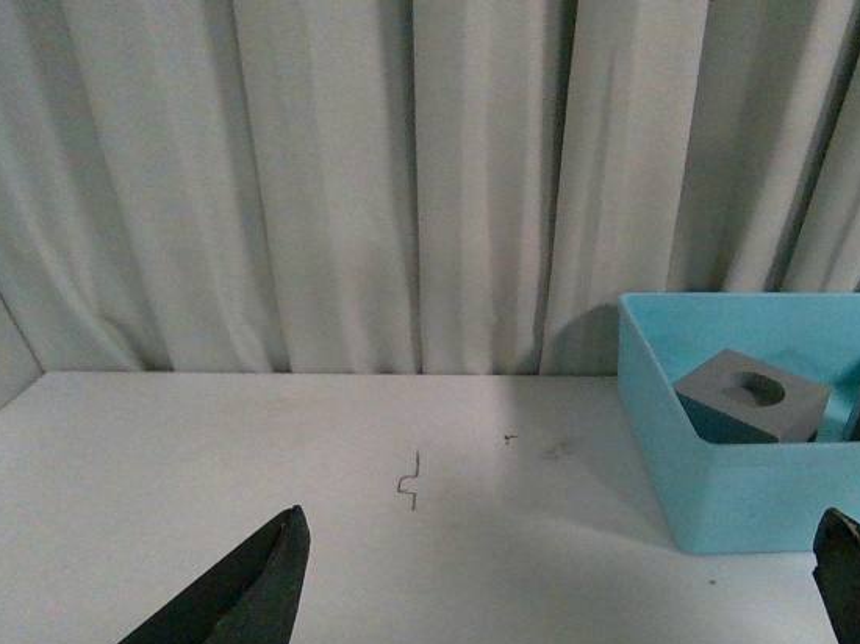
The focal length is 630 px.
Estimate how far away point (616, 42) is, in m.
0.455
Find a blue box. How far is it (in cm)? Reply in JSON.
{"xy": [731, 499], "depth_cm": 40.5}
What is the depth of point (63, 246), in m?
0.558
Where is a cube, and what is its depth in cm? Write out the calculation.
Location: (740, 399)
Endpoints: (679, 380), (817, 432)
Size in the image = √((817 - 679)² + (432 - 380)²) = 147 px
Actual size ≈ 11.2 cm
Depth = focal length × actual size / size in the image = 630 × 11.2 / 147 = 48.0 cm
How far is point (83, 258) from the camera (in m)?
0.568
